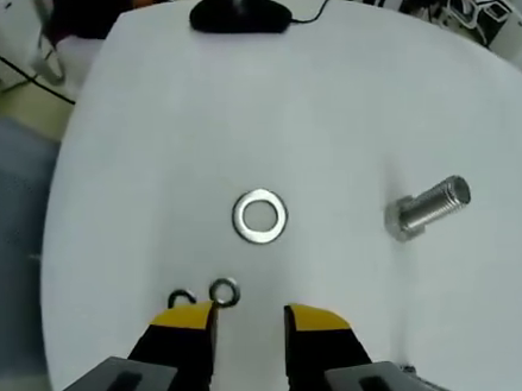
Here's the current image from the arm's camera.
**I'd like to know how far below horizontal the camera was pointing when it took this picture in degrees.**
70 deg

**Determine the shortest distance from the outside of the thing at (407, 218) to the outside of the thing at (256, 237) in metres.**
0.070 metres

